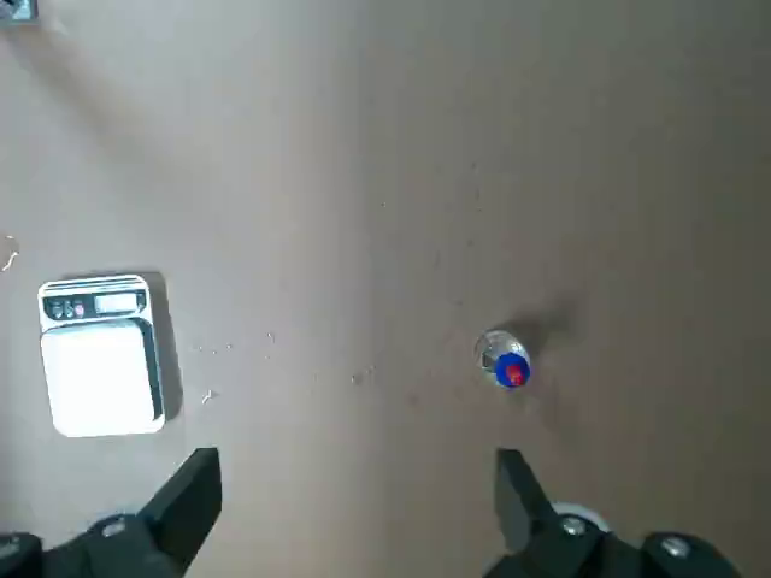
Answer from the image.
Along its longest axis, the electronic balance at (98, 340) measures 20.5 cm.
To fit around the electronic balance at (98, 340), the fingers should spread 14.4 cm.
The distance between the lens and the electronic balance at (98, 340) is 58.5 cm.
